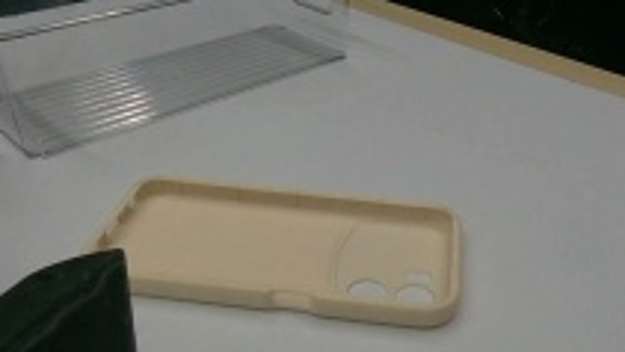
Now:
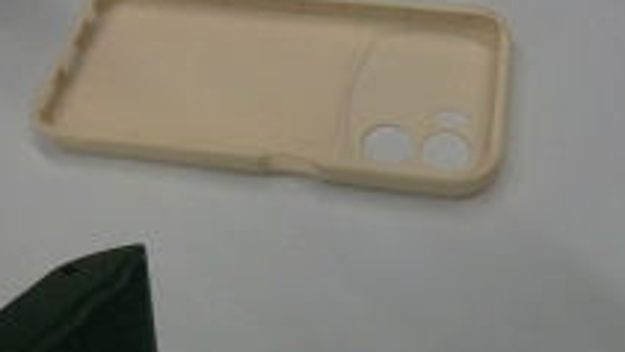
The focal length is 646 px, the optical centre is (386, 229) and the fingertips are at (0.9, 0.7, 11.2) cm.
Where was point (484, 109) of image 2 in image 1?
[443, 268]
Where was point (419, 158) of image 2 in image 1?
[394, 299]
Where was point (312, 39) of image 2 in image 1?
[308, 223]
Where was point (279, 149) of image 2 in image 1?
[284, 286]
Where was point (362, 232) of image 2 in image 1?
[350, 350]
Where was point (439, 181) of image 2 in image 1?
[412, 311]
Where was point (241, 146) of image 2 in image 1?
[252, 284]
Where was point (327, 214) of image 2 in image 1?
[320, 339]
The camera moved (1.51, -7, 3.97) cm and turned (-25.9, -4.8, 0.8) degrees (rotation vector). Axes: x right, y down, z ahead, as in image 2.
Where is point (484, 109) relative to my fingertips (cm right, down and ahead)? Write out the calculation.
Match in image 1: (443, 268)
Lens distortion: small
With the camera's turn undone = (443, 268) rotated by (25.9, 4.8, -0.8) degrees = (504, -41)
Disparity in y = -41 - 109 = -150 px
Pixels from centre = -41 - 229 = -270 px
Depth = (focal length · move down - pixels from centre · move ahead) / disparity = (646 · (-7) - (-270) · 3.97) / (-150) = (-4522 - (-1071.9)) / (-150) = -3450.1 / (-150) = 23.0 cm
Right of the camera = (x - centre x) · depth / focal length = (484 - 386) · 23.0 / 646 = 3.5 cm
Down from the camera = (y - centre y) · depth / focal length = (109 - 229) · 23.0 / 646 = -4.3 cm
Offset = (right, down, depth) - fingertips = (3.5, -4.3, 23.0) - (0.9, 0.7, 11.2) = (2.6, -5.0, 11.8) cm
Is that point where the fingertips would close? no
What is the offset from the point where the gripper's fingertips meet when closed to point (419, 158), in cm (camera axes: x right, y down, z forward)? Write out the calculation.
Match in image 1: (394, 299)
Lens distortion: small
With the camera's turn undone = (394, 299) rotated by (25.9, 4.8, -0.8) degrees = (450, -4)
Disparity in y = -4 - 158 = -162 px
Pixels from centre = -4 - 229 = -233 px
Depth = (focal length · move down - pixels from centre · move ahead) / disparity = (646 · (-7) - (-233) · 3.97) / (-162) = (-4522 - (-925.01)) / (-162) = -3596.99 / (-162) = 22.2 cm
Right of the camera = (x - centre x) · depth / focal length = (419 - 386) · 22.2 / 646 = 1.1 cm
Down from the camera = (y - centre y) · depth / focal length = (158 - 229) · 22.2 / 646 = -2.4 cm
Offset = (right, down, depth) - fingertips = (1.1, -2.4, 22.2) - (0.9, 0.7, 11.2) = (0.2, -3.1, 11.0) cm
Is that point where the fingertips would close? no
